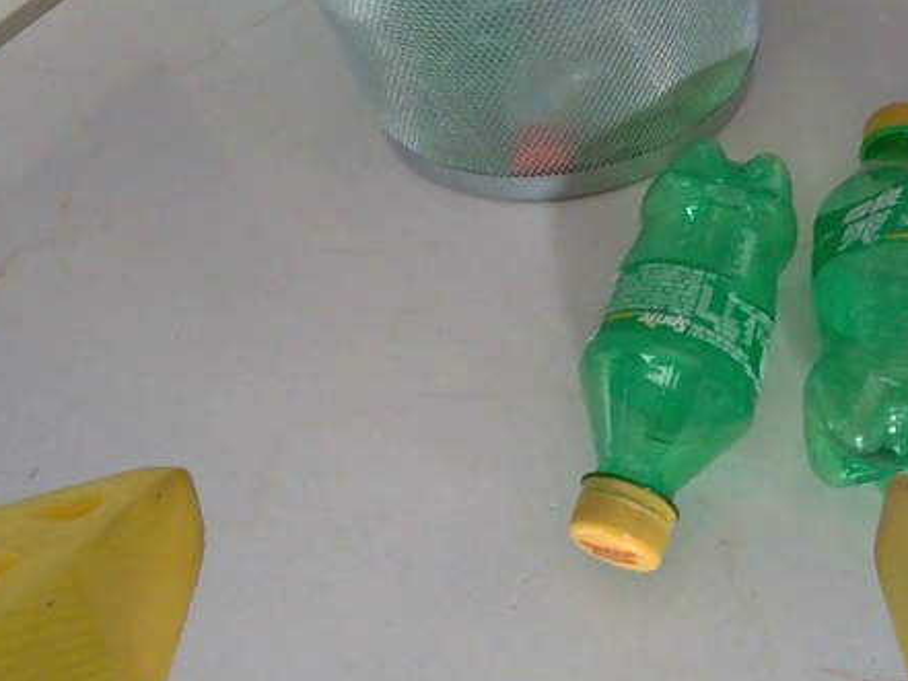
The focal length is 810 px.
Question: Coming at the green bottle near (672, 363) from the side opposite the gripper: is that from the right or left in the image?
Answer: right

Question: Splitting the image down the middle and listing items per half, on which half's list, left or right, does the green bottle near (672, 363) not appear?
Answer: left

